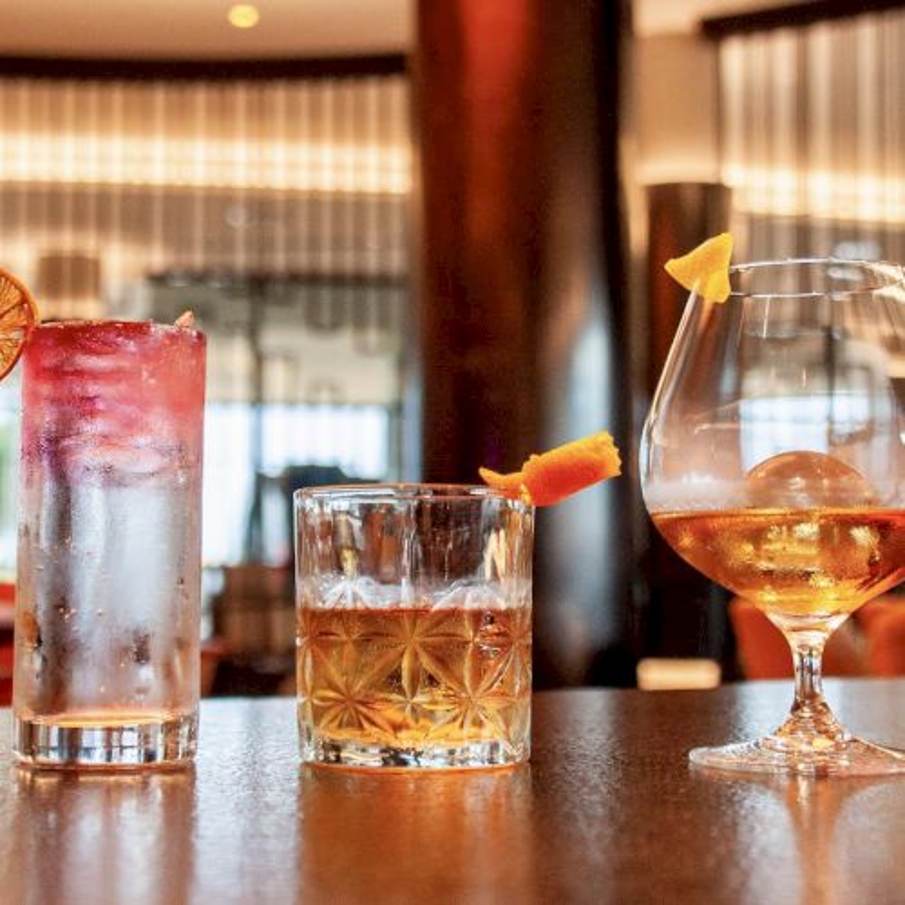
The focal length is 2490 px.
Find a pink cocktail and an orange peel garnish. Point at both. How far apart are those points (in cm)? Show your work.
Pink cocktail: at (107, 543), depth ≈ 85.8 cm
Orange peel garnish: at (560, 471), depth ≈ 87.7 cm
Offset in the image plane ≈ 15.9 cm
Depth offset = 87.7 - 85.8 = 1.9 cm
Total distance = √(offset in the image plane² + depth offset²) = √(15.9² + 1.9²) = 16.0 cm
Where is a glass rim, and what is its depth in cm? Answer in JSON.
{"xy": [404, 493], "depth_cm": 86.6}
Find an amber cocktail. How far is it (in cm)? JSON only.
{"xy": [411, 627], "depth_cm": 86.5}
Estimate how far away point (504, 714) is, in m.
0.868
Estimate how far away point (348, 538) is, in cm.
87.4
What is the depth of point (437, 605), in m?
0.866
